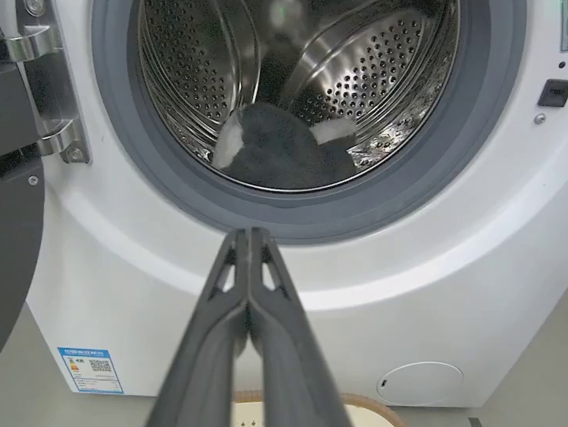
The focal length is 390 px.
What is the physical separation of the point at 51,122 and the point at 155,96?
0.10 meters

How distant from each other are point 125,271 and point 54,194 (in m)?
0.11

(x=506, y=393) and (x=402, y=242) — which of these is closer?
(x=402, y=242)

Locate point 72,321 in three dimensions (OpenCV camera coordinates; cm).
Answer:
(-25.9, 13.2, 44.6)

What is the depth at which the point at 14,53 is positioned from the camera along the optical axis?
25.7 centimetres

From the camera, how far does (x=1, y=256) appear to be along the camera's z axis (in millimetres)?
283

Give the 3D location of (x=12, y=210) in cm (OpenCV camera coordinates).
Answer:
(-21.2, -0.2, 28.1)

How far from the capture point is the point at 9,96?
0.835 feet

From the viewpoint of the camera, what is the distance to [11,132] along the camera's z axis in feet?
0.86

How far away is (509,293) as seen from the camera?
426 mm

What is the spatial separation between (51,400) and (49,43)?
1.753ft

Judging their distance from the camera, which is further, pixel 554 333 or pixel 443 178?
pixel 554 333

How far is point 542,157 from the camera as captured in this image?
35.5 cm

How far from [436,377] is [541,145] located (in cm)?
32.7

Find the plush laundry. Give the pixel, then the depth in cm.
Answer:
[281,154], 48.7 cm

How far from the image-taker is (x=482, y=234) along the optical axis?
395mm

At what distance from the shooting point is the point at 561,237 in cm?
38.4

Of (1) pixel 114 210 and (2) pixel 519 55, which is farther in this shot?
(1) pixel 114 210
